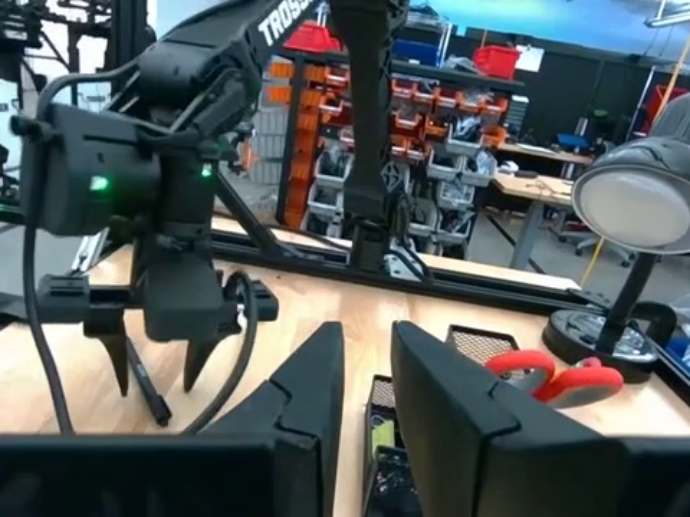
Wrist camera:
| jaw alignment to the red-handled scissors seen at <587, 382> | Right 12.3cm, down 8.3cm |
| remaining stroke from the fingertips to the red-handled scissors seen at <587, 382> | 9.9cm |
